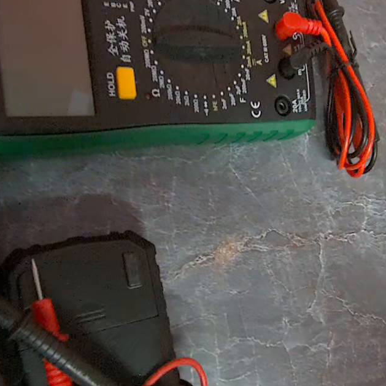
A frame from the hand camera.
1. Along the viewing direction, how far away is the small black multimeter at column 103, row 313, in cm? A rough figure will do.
about 17 centimetres
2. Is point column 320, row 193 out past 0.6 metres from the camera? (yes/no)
no
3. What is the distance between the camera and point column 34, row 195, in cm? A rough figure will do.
about 20 centimetres
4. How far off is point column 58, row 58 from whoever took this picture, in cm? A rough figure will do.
about 19 centimetres
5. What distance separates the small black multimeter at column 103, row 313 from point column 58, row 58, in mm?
about 101 millimetres
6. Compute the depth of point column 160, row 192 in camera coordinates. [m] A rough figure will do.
about 0.22 metres
